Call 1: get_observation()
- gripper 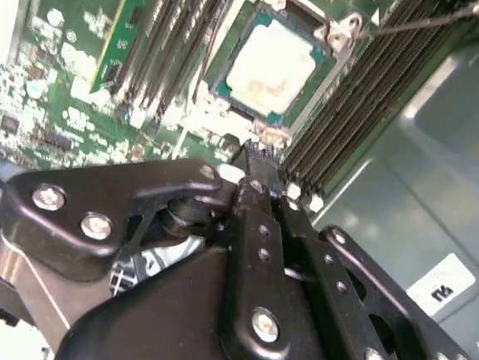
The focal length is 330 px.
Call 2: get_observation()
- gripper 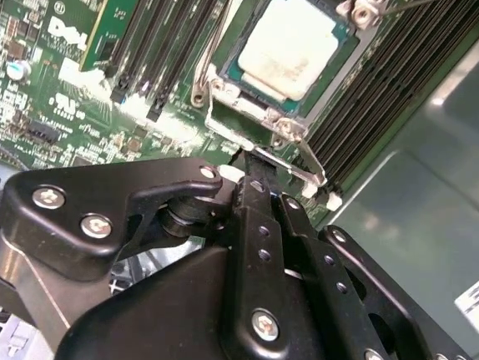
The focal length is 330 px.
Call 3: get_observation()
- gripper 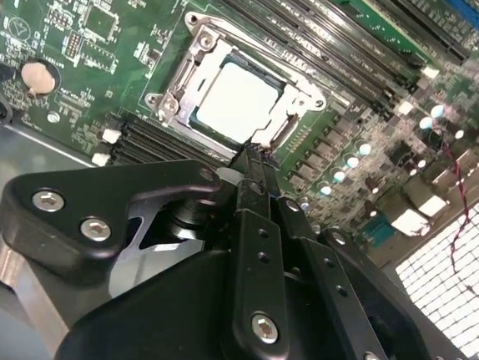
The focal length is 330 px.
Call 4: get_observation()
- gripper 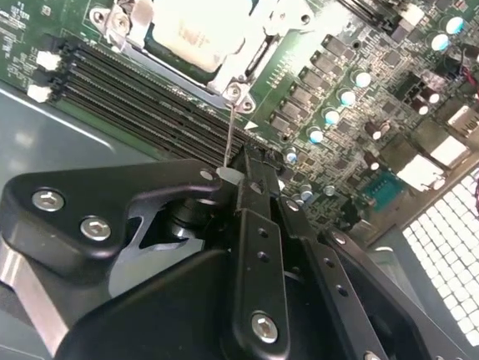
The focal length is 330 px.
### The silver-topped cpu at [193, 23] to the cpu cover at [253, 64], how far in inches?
1.5

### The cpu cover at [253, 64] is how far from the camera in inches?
7.2

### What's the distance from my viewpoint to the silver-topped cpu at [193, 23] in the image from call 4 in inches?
6.6

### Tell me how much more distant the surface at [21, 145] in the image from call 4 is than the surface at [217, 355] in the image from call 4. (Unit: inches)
5.3

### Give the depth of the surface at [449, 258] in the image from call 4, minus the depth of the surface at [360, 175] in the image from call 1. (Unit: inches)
-2.5

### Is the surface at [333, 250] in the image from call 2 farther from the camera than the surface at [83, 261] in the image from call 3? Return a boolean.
True

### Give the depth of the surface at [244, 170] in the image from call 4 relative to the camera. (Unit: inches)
5.4

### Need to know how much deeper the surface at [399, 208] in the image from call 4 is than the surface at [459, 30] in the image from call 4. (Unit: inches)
1.5

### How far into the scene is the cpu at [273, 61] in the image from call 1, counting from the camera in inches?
7.6

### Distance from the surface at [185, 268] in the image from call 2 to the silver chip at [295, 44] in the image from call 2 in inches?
5.5

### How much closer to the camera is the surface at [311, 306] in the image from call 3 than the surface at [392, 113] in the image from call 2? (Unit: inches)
4.8

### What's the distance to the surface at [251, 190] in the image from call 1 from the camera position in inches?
4.7

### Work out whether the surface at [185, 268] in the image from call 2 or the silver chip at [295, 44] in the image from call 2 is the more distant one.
silver chip at [295, 44] in the image from call 2

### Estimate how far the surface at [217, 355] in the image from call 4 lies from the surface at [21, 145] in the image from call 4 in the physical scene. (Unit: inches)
7.6

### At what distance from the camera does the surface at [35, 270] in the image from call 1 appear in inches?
2.5

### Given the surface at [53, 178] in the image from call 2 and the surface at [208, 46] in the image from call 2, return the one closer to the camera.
surface at [53, 178] in the image from call 2

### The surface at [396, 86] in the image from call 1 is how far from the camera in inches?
8.3

